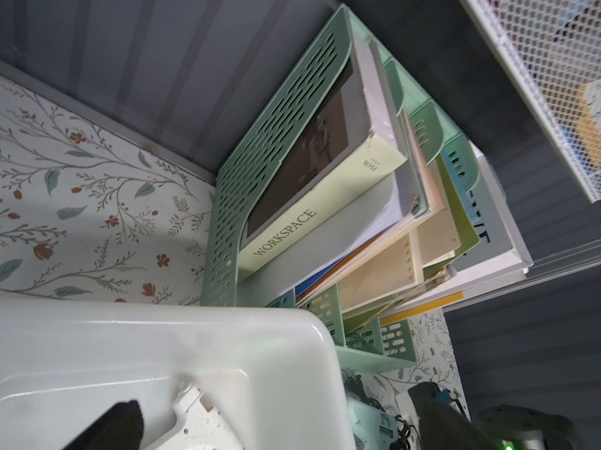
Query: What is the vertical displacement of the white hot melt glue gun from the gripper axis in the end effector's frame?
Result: down by 196 mm
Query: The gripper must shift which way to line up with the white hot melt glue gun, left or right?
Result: left
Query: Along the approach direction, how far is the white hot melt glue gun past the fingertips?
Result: 120 mm
